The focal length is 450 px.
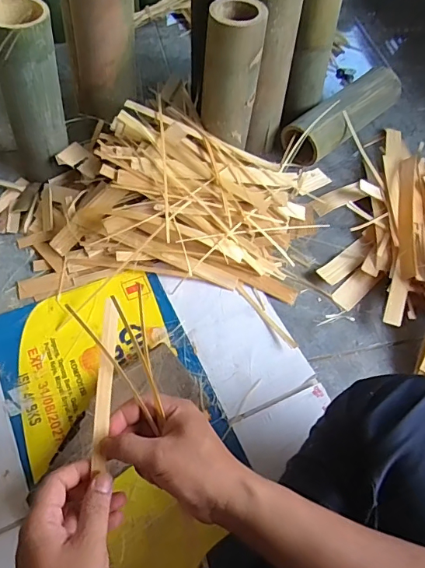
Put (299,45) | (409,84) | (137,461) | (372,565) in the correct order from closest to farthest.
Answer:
(372,565) → (137,461) → (299,45) → (409,84)

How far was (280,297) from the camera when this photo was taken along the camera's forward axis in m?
0.706

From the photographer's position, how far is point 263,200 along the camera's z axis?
0.721 m

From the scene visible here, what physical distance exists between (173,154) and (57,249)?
0.772 ft

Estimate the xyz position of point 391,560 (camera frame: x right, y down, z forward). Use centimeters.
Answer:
(13.2, 20.4, 33.3)

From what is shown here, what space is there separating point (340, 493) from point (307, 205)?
20.69 inches

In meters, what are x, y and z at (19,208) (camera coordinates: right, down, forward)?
(-0.321, -0.125, 0.750)

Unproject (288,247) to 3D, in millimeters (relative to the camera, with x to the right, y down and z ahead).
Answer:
(123, -59, 732)

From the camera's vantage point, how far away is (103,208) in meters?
0.706

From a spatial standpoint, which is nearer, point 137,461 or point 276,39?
point 137,461

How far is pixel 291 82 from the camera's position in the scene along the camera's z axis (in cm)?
81.8

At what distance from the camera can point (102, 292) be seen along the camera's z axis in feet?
2.224

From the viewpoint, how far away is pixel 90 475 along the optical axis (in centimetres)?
40.0

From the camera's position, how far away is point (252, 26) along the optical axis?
24.05 inches

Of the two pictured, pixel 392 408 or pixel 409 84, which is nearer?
pixel 392 408

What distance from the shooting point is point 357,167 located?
86.4 centimetres

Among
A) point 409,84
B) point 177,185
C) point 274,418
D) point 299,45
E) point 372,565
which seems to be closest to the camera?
point 372,565

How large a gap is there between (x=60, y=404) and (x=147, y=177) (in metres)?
0.352

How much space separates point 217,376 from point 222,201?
0.265 meters

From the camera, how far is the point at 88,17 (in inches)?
26.45

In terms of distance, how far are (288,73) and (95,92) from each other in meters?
0.328

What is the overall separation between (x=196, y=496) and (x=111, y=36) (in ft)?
2.140

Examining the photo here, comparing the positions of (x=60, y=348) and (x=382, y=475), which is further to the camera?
(x=60, y=348)
